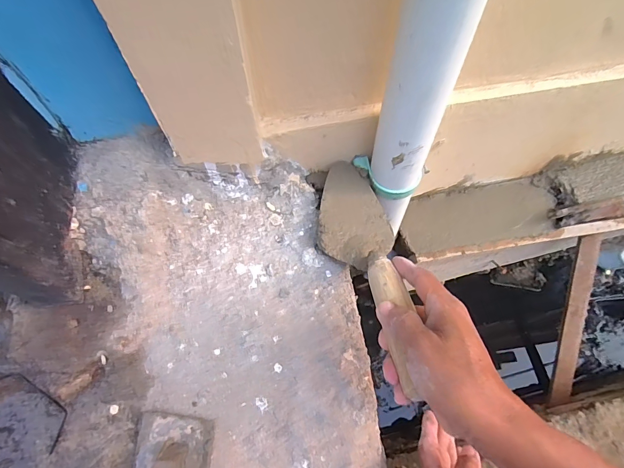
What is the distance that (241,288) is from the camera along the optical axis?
38.7 cm

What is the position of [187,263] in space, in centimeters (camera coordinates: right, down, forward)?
(-13.4, 3.1, 38.9)

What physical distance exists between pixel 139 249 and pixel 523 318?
111.5 cm

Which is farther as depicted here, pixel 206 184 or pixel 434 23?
pixel 206 184

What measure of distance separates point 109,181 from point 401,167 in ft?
1.02

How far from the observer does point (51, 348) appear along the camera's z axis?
348 millimetres

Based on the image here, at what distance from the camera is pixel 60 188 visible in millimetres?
346

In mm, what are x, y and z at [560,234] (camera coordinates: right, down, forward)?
(384, 1, 559)

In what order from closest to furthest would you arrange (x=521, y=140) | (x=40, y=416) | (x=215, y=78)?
1. (x=215, y=78)
2. (x=40, y=416)
3. (x=521, y=140)

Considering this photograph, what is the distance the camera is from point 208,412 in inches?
13.55

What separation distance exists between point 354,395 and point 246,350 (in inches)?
4.52

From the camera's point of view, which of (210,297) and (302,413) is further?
(210,297)

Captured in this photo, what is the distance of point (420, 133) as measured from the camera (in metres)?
0.35

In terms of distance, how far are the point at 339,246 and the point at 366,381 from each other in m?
0.14

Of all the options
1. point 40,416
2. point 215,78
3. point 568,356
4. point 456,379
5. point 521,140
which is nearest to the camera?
point 456,379

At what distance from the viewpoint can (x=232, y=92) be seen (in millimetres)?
315

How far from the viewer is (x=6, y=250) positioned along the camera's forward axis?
0.28 metres

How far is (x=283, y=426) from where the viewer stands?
343 mm

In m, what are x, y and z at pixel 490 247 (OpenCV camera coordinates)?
(0.276, 0.021, 0.558)

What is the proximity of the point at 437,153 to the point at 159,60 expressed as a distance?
35.3cm

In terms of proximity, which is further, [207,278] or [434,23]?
[207,278]

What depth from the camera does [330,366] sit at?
35.6cm

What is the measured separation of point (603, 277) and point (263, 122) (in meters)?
1.03
